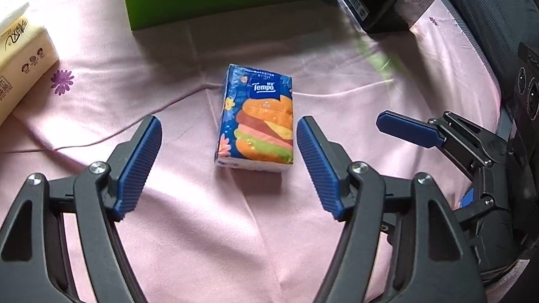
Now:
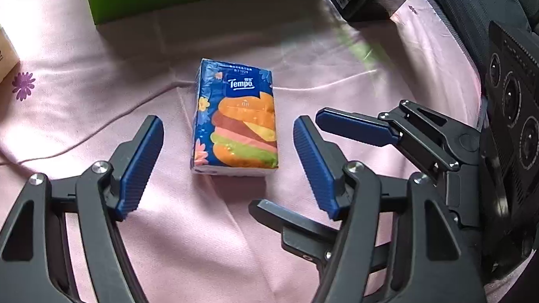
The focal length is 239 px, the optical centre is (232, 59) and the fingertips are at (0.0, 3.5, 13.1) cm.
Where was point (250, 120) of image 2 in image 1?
[270, 119]
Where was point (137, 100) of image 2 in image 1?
[170, 99]
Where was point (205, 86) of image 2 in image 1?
[231, 88]
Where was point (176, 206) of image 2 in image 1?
[198, 194]
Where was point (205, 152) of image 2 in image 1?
[228, 145]
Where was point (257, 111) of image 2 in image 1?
[277, 112]
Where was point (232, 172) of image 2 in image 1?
[252, 166]
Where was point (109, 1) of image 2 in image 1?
[146, 10]
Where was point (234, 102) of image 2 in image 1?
[256, 103]
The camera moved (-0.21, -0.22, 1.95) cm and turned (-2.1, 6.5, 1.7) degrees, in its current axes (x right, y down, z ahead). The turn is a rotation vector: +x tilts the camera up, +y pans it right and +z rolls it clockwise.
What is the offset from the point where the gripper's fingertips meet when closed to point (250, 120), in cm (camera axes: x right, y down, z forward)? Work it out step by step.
Same point in image 1: (270, 119)
Lens distortion: too large to triangulate
Depth by eye ≈ 14.0 cm
Right of the camera = (x − centre x) × depth / focal length = (250 − 232) × 14.0 / 239 = 1.1 cm
Down from the camera = (y − centre y) × depth / focal length = (120 − 59) × 14.0 / 239 = 3.6 cm
From the fingertips = (right, down, depth) − fingertips = (1.1, 3.6, 14.0) − (0.0, 3.5, 13.1) = (1.1, 0.1, 0.9) cm
Between the fingers? maybe
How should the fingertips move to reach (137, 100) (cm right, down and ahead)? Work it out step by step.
Same point in image 1: (170, 99)
Lens distortion: small
Without the rotation = (170, 99) rotated by (2.1, -6.5, -1.7) degrees = (142, 94)
Shift in y = 94 − 100 = -6 px, too small to triangulate
Depth by eye ≈ 15.6 cm
Right of the camera ≈ -6.6 cm
Down from the camera ≈ 2.9 cm
From the fingertips = (right, down, depth) − fingertips = (-6.6, 2.9, 15.6) − (0.0, 3.5, 13.1) = (-6.6, -0.6, 2.5) cm
Between the fingers? no
